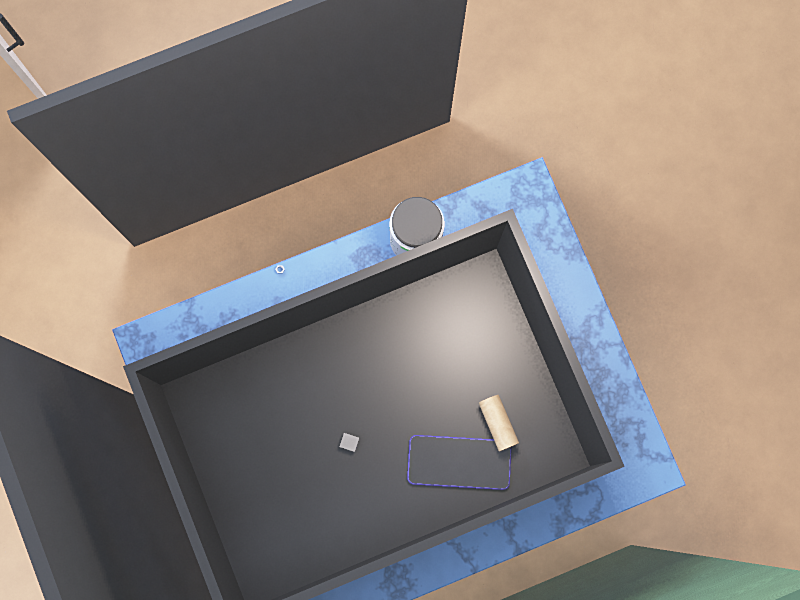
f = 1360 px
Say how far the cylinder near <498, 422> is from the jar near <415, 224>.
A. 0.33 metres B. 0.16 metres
A
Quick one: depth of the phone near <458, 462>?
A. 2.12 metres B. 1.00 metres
A
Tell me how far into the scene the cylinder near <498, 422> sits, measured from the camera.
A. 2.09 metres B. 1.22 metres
A
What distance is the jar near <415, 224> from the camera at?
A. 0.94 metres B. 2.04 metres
B
